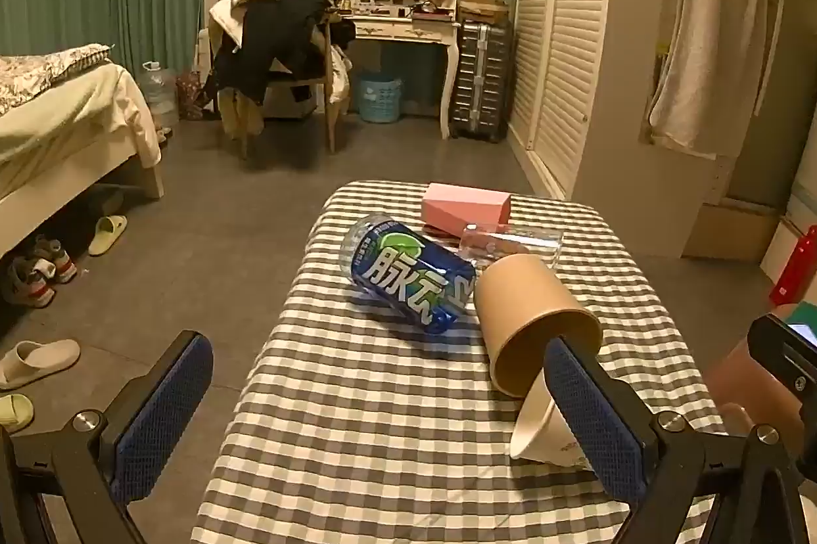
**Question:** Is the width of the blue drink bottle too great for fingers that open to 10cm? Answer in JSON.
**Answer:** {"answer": false}

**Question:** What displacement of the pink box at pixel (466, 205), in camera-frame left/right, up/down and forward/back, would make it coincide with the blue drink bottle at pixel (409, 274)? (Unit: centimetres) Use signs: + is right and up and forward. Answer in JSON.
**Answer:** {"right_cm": -7.2, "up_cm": -5.8, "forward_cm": -12.2}

